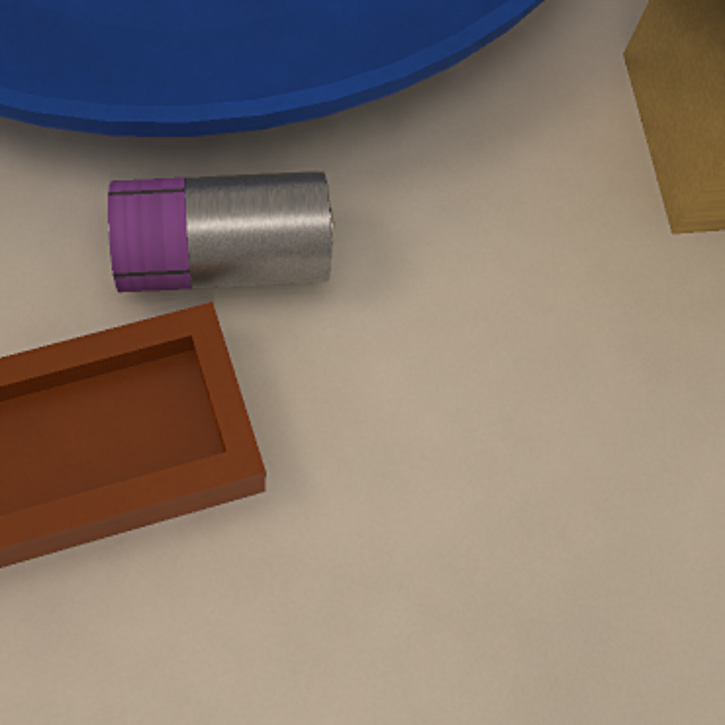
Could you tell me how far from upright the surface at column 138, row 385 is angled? 90°.
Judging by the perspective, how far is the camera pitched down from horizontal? 66°.
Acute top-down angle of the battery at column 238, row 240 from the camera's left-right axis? 6°.
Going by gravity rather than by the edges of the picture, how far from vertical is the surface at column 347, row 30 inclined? 72°.
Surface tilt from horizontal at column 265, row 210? 11°.
